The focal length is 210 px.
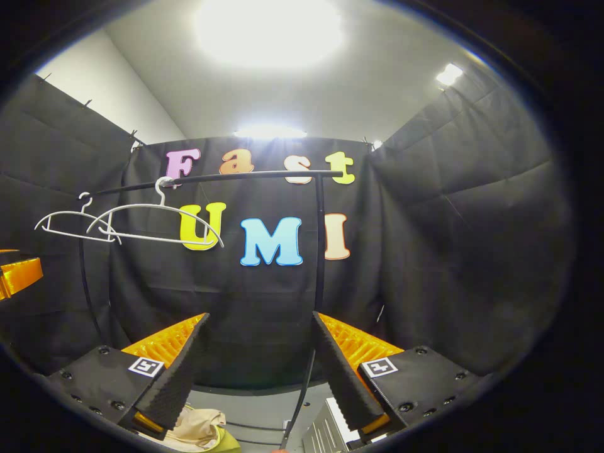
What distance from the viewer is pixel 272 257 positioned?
1.066 m

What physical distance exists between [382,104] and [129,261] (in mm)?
3429

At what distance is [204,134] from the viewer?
283.1 centimetres

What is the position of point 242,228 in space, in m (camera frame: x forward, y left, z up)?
(1.081, 0.329, -0.014)

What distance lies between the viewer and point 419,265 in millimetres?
793

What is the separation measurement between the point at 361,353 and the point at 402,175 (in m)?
1.031

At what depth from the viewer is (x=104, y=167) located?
0.770 m

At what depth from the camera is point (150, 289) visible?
84.7cm

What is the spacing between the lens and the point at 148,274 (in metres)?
0.869

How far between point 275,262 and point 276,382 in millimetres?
900

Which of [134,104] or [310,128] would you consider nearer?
[134,104]

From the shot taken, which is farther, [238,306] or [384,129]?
[384,129]

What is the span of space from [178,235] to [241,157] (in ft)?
2.271

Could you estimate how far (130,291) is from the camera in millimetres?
797

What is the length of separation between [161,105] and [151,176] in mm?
2192

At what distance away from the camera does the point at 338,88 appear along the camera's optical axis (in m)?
2.033

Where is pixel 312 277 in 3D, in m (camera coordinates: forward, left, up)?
(1.067, -0.064, -0.316)

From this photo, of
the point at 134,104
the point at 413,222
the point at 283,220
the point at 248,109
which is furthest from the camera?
the point at 248,109

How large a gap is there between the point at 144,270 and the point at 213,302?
1.549ft

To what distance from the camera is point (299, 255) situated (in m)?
1.086

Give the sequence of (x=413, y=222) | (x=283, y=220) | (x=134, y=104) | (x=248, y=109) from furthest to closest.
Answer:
1. (x=248, y=109)
2. (x=134, y=104)
3. (x=283, y=220)
4. (x=413, y=222)

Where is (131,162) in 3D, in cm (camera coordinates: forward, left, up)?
(102.2, 122.9, 57.4)

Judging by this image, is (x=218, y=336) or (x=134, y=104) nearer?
(x=218, y=336)
